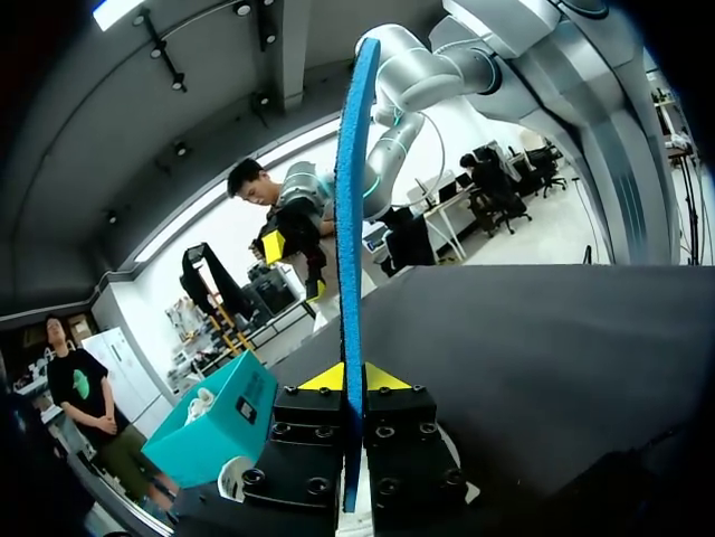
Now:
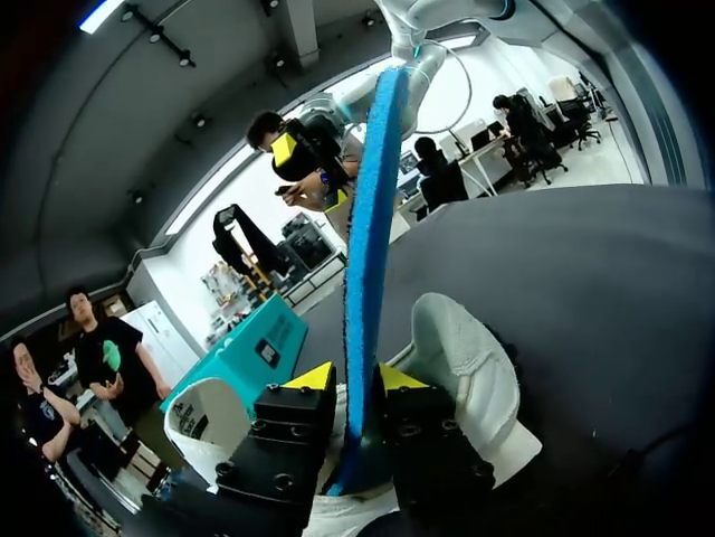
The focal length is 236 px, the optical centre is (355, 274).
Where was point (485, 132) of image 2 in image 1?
[453, 184]
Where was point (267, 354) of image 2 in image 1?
[246, 411]
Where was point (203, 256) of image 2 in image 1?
[169, 289]
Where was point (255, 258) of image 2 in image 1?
[220, 299]
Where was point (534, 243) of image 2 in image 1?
[486, 323]
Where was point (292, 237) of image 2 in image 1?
[257, 281]
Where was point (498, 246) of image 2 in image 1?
[455, 323]
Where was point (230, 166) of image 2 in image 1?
[204, 201]
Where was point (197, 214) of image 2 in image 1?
[167, 244]
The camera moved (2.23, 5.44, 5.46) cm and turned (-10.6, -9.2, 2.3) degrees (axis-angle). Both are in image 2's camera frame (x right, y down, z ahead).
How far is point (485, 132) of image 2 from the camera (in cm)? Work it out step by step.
In image 1: (453, 184)
Lens distortion: too large to triangulate
Estimated depth ≈ 243.5 cm
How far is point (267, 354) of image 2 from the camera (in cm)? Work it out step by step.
In image 1: (246, 411)
Lens distortion: too large to triangulate
Estimated depth ≈ 42.2 cm
